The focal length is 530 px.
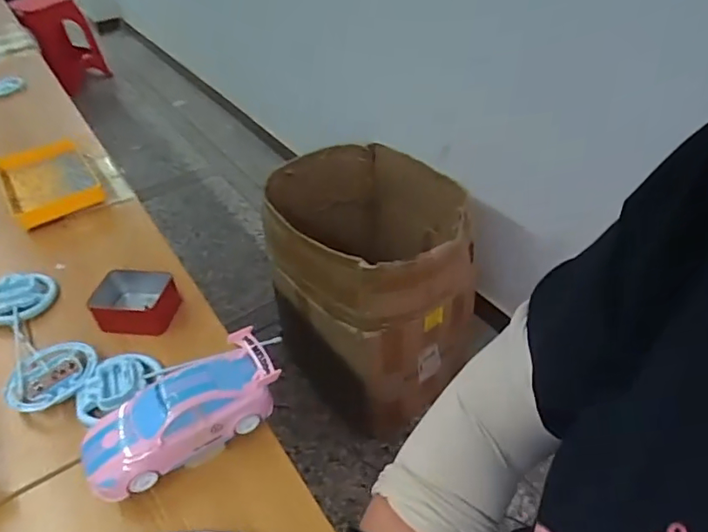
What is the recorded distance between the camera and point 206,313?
72.3cm

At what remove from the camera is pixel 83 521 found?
21.05 inches

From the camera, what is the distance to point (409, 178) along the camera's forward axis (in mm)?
1188

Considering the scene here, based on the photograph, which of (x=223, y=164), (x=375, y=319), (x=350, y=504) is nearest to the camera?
(x=375, y=319)

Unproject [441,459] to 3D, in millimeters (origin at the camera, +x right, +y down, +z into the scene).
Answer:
(55, 121, 330)

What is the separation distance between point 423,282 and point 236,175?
954 millimetres

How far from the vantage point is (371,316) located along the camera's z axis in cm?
105.9

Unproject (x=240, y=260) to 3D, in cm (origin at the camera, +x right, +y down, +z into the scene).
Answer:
(-35.3, -1.6, 166.5)

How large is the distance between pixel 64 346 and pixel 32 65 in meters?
0.871

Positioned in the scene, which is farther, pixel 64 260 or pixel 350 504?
pixel 350 504

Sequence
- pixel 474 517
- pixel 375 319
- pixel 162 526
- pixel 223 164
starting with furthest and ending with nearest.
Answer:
1. pixel 223 164
2. pixel 375 319
3. pixel 162 526
4. pixel 474 517

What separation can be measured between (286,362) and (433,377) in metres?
0.395

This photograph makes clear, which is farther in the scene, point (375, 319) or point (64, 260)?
point (375, 319)

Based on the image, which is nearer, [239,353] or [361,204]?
[239,353]

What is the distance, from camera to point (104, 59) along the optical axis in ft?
6.819

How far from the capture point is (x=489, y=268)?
3.918 feet

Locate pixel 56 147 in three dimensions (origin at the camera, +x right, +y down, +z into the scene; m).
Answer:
(-0.537, -0.214, 0.973)

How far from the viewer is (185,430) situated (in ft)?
1.710

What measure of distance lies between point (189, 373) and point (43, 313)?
317 millimetres

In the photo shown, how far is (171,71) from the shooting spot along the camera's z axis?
198.6cm

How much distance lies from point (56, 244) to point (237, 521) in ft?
1.795

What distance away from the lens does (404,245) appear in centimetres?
130.7

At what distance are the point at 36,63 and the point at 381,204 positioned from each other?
33.52 inches
